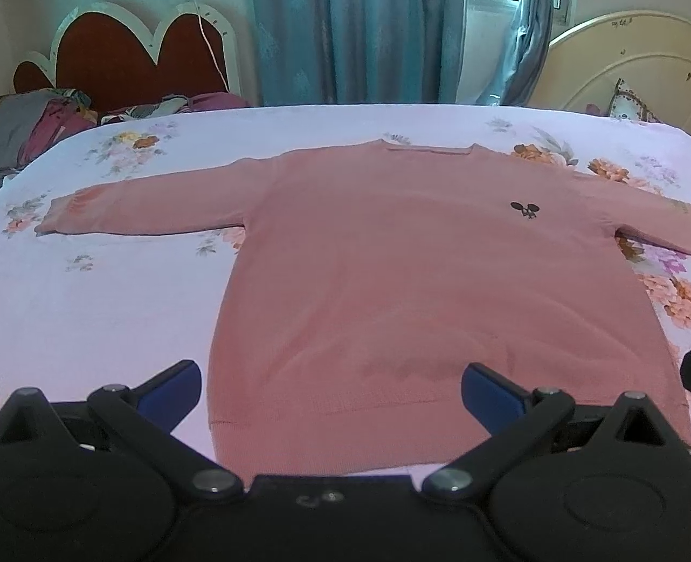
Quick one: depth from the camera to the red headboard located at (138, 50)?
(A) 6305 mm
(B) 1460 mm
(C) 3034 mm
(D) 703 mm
B
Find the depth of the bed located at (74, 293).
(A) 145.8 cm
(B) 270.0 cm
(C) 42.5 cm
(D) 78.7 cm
C
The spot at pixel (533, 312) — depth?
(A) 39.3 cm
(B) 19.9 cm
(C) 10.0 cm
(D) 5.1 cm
A
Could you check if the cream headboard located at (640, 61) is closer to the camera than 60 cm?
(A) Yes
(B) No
B
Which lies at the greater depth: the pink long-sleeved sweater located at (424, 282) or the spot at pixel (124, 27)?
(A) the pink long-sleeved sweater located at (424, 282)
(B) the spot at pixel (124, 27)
B
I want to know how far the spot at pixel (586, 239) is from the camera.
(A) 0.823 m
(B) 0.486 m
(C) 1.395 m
B
